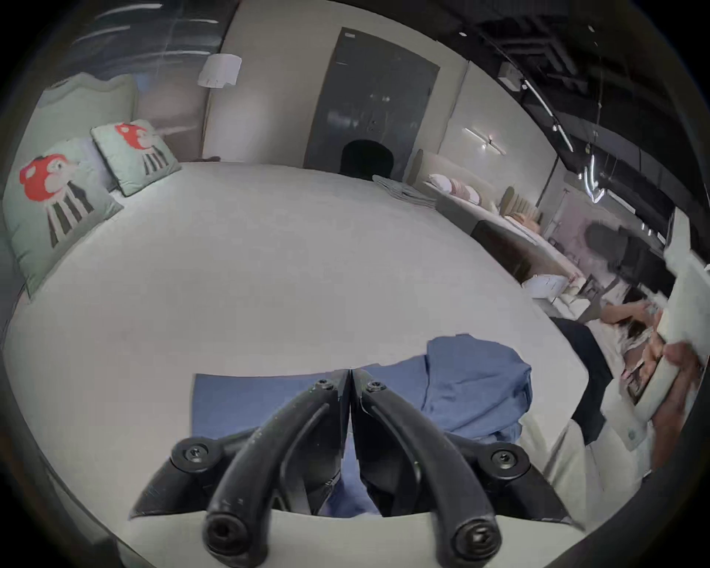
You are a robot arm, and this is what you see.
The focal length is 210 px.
**What is the distance between the camera and the surface at <193, 376>?**
About 0.17 m.

**Determine whether the surface at <379, 303> is positioned farther from the camera than the surface at <352, 180>. True or false?**
False.

**Check whether the distance from the camera to the surface at <427, 276> is below 0.35 m. True or false?**
False.

